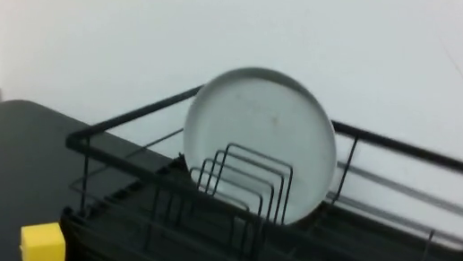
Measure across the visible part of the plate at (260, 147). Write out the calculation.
Actual span: about 18.6 cm
Edges: (189, 110), (334, 171)
Span in pixels = sqrt((334 - 189)^2 + (171 - 110)^2) = 157 px
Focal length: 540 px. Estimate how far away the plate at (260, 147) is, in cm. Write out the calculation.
Depth = focal length * actual span / span in pixels = 540 * 18.6 / 157 = 64.0 cm
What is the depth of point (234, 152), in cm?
65.9
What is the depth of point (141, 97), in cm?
82.3
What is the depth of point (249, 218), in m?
0.442
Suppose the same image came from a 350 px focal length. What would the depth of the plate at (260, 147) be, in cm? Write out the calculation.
Depth = focal length * actual span / span in pixels = 350 * 18.6 / 157 = 41.5 cm
